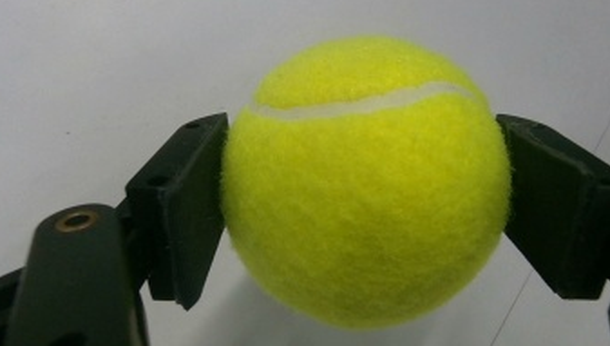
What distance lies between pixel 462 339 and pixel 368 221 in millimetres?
103

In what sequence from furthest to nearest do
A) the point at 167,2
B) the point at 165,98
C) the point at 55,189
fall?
the point at 167,2 → the point at 165,98 → the point at 55,189

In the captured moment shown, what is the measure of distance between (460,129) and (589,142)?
0.539 ft

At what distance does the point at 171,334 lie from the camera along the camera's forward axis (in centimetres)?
14.0

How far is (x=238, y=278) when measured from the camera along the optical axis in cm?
15.0

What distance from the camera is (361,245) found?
0.251ft

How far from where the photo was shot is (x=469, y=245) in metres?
0.081

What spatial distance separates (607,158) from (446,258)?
0.171 m

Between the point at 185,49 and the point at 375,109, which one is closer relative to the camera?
the point at 375,109

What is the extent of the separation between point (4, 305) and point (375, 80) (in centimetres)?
7.9

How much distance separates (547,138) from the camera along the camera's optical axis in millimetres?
89

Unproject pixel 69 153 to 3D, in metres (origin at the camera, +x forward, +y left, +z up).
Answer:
(0.166, 0.095, 0.008)

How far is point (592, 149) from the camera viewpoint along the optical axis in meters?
0.192

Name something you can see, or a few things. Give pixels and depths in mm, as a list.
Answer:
- tennis ball [364, 180]: 74 mm

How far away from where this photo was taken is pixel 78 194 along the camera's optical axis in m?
0.159

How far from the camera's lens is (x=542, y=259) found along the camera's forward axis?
0.280 ft

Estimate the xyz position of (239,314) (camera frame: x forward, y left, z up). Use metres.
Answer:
(0.145, 0.023, -0.051)

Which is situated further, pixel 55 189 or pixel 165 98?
pixel 165 98
